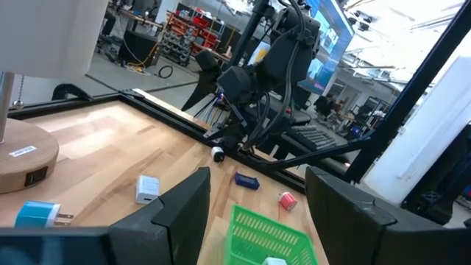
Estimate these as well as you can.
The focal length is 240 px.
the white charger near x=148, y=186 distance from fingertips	341 mm
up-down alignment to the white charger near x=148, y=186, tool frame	164 mm down
